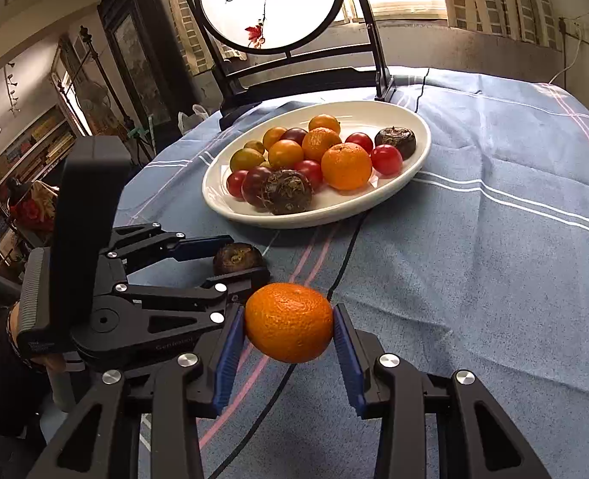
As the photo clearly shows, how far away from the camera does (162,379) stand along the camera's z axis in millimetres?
62

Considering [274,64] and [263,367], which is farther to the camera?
[274,64]

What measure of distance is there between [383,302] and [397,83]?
49.2 cm

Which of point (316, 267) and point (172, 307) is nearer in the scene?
point (172, 307)

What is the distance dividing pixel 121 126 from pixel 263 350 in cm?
261.6

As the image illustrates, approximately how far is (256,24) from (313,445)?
59.1 cm

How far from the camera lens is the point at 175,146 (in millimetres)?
529

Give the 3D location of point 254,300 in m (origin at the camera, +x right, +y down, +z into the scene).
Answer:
(-0.018, 0.028, 0.117)

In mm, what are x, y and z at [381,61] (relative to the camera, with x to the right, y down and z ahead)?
(147, -298, 349)

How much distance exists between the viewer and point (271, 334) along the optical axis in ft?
0.345

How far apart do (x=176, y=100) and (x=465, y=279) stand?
1.729 m

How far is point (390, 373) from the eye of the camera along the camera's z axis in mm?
69

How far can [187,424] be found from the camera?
0.048m

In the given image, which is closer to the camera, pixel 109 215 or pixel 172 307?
pixel 109 215

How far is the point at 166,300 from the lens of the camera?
0.441 ft

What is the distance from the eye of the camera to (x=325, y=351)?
147mm

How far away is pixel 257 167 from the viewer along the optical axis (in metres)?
0.237

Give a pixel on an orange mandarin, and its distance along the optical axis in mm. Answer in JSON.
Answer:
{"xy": [289, 322], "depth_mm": 105}
